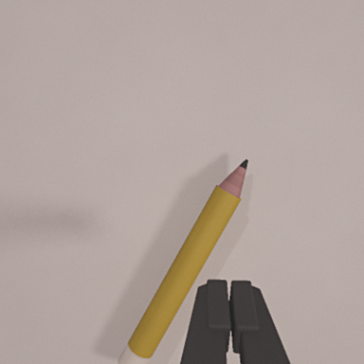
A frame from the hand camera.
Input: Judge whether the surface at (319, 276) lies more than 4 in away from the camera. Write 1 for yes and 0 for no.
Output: 1
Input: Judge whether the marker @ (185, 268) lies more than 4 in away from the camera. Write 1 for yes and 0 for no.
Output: 1
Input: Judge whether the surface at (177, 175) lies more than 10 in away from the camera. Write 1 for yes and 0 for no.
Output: 0
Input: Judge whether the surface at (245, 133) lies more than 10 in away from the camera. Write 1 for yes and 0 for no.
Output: 0
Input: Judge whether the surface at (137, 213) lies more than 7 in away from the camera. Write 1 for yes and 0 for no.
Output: 0
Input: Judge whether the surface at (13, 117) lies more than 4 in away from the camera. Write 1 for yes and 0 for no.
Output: 1
